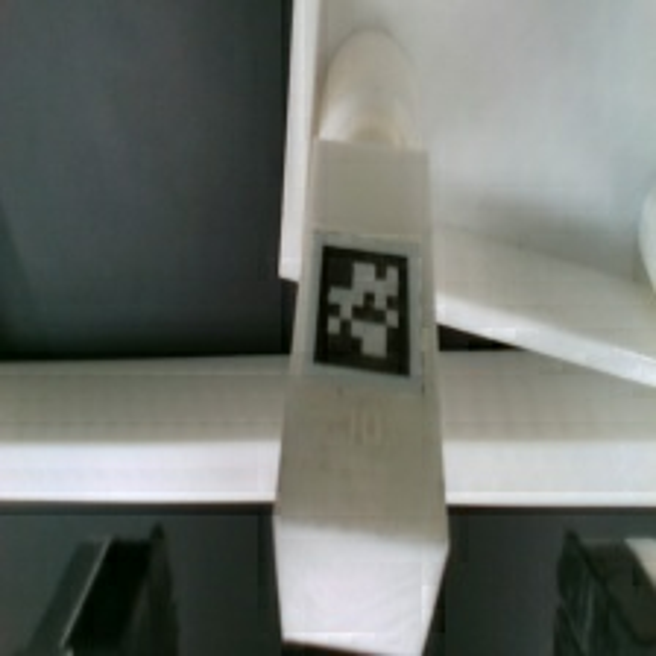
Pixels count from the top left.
- camera to pixel (x=226, y=229) distance pls
Report lengths in cm. Return JSON.
- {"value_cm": 18.5}
- What's the depth of pixel (x=247, y=590) in this frame, in cm? Return JSON.
- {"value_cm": 27.4}
- Kindly provide the distance between pixel (x=226, y=229) and pixel (x=10, y=449). Report lengths in cm. Return JSON.
- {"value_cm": 10.7}
- So how far away from us is pixel (x=470, y=335) in this picture, in cm? Return JSON.
- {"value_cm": 19.3}
- checking depth order, pixel (x=341, y=267) or pixel (x=10, y=449) nearer the camera? Return JSON.
- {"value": "pixel (x=341, y=267)"}
- the depth at pixel (x=177, y=267), in cm? Return JSON.
- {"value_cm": 19.3}
- Estimate depth: pixel (x=554, y=238). Report lengths in cm. Return JSON.
- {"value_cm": 17.1}
